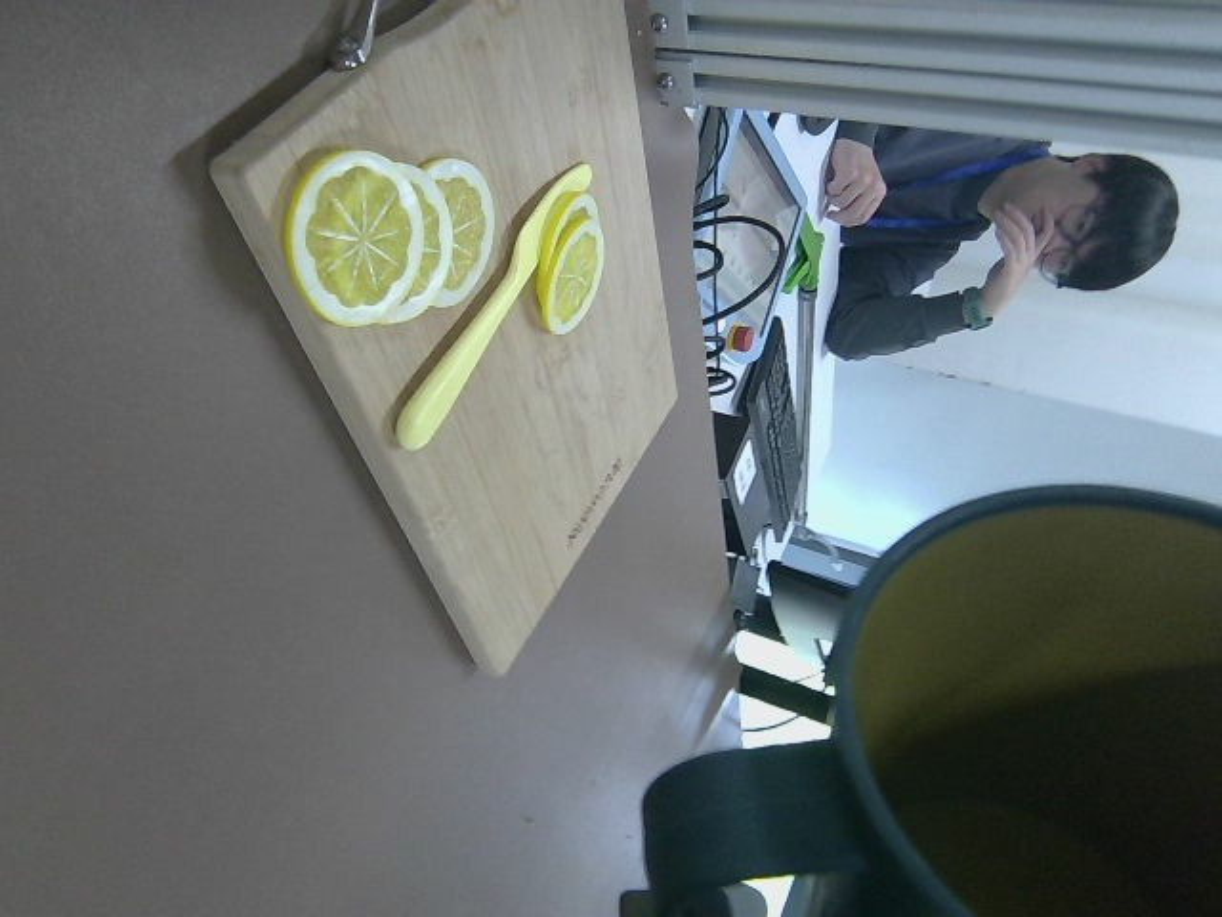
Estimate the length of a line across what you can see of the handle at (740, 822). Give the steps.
True span ≈ 2.9 cm
Opposite edges: (647, 842), (852, 799)
Span in the image = sqrt((852 - 647)^2 + (842 - 799)^2) = 209 px
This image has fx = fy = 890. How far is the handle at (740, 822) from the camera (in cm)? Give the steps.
Depth = focal length * true span / span in the image = 890 * 2.9 / 209 = 12.3 cm
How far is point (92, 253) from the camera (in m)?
0.246
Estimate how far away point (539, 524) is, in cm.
49.3
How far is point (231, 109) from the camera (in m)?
0.274
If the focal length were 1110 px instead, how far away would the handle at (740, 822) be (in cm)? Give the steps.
Depth = focal length * true span / span in the image = 1110 * 2.9 / 209 = 15.4 cm
